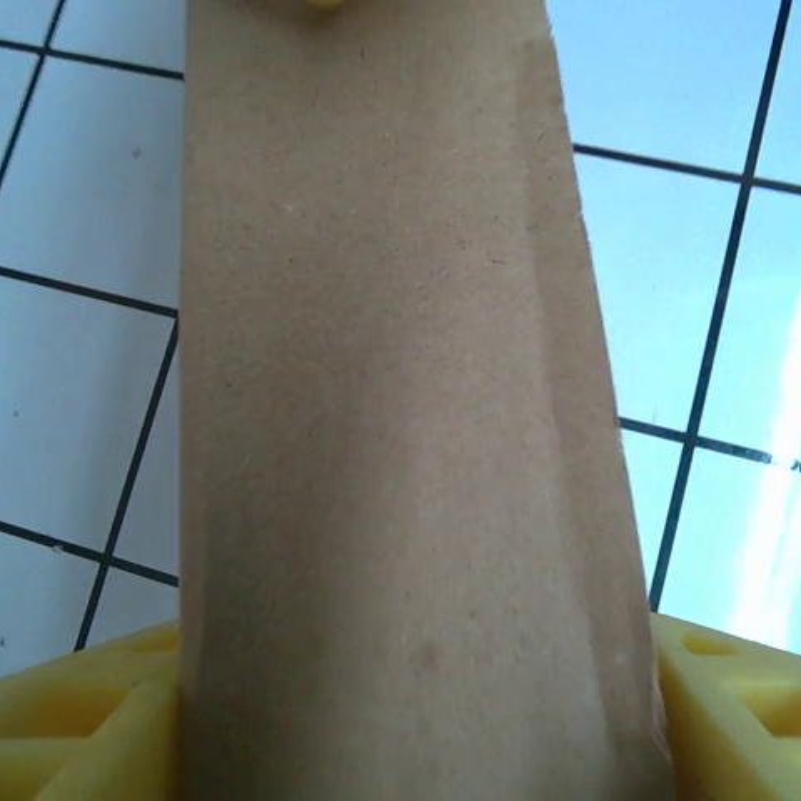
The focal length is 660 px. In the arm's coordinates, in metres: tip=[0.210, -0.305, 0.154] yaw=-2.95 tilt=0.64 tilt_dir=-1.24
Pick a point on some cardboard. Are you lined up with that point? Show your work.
Cardboard: at (416, 613)
Where the gripper would land if lowered straight down: (432, 644)
Error right in the image ≈ 0.001 m
Error up in the image ≈ 0.008 m
Image right, in the arm's axes = (cos(yaw), sin(yaw)) = (cos(-2.95), sin(-2.95)) = (-0.982, -0.190)
Image up, in the arm's axes = (-sin(yaw), cos(yaw)) = (0.190, -0.982)
Move = error right × image right + error up × image up = 0.001 × (-0.982, -0.190) + 0.008 × (0.190, -0.982) = (0.001, -0.008) m
Target = tip + move = (0.210, -0.305) + (0.001, -0.008) = (0.211, -0.313) m
Length of the move = √(0.001² + (-0.008)²) = 0.008 m
Lined up (within 0.02 m)? 0.008 < 0.02, so yes
